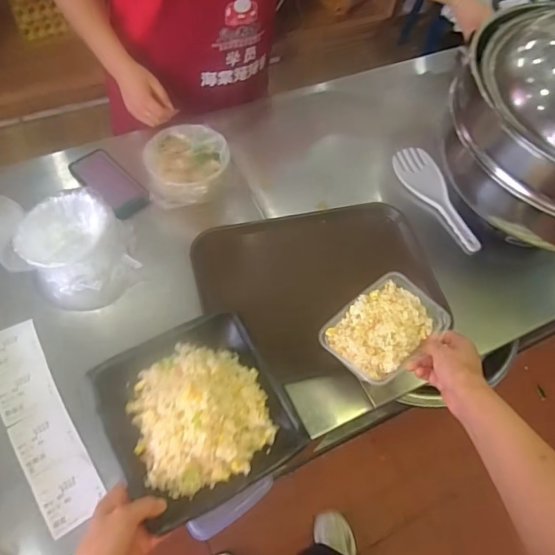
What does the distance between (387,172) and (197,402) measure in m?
0.616

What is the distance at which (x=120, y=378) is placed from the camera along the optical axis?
0.598 metres

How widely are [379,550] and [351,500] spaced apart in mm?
143

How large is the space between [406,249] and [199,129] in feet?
1.403

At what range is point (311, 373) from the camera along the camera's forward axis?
92.9 centimetres

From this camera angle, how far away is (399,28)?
243.4 cm

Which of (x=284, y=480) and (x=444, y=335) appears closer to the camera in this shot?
(x=444, y=335)

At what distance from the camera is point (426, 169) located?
0.948 metres

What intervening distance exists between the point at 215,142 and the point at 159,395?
1.533 feet

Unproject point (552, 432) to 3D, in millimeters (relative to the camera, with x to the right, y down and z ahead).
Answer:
(944, 530, 1652)

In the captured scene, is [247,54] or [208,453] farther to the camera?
[247,54]

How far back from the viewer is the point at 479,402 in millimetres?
541

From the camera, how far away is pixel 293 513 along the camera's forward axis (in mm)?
1357

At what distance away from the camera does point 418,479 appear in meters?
1.330

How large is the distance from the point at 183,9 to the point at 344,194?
443mm

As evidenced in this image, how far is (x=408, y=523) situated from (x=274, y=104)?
3.771 feet

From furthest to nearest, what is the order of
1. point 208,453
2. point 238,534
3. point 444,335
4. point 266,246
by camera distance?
point 238,534 > point 266,246 > point 444,335 > point 208,453

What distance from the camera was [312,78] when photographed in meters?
2.503

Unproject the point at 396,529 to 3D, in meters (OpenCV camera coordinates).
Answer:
(0.325, 0.688, 1.318)

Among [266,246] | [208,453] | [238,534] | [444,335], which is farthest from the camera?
[238,534]

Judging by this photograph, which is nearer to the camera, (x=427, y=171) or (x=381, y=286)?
(x=381, y=286)

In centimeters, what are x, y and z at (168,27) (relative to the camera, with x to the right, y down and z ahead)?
(-20.0, -45.8, 88.4)

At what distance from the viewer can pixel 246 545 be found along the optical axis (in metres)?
1.318
